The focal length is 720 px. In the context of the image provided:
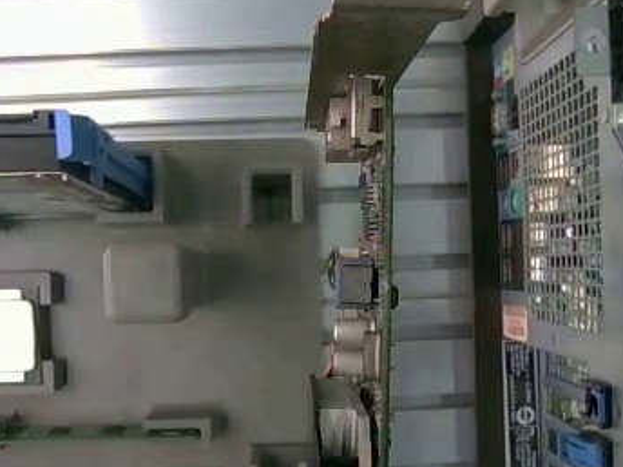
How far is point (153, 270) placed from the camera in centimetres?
25.4

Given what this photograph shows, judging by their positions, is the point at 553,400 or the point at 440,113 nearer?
the point at 553,400

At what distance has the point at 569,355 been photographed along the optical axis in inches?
11.63

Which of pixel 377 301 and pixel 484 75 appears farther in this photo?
pixel 484 75

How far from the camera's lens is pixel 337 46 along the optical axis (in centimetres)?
13.4

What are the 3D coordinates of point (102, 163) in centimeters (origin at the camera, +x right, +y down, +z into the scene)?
(-8.0, -2.6, 27.7)

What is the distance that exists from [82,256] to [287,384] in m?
0.133

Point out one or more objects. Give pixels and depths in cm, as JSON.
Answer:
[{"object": "silver bracket", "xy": [386, 0], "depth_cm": 11.9}]

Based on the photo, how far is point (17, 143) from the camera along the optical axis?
0.807 feet

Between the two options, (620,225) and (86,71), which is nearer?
(620,225)

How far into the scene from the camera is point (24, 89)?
1.331 feet

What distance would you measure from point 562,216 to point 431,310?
118 mm

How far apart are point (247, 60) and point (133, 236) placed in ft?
0.384

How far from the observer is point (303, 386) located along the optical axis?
0.395m

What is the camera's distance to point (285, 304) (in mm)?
397

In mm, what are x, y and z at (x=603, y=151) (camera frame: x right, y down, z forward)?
(106, -30, 260)

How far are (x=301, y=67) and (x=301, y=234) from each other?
0.308 ft

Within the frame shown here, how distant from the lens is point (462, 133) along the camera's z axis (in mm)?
408
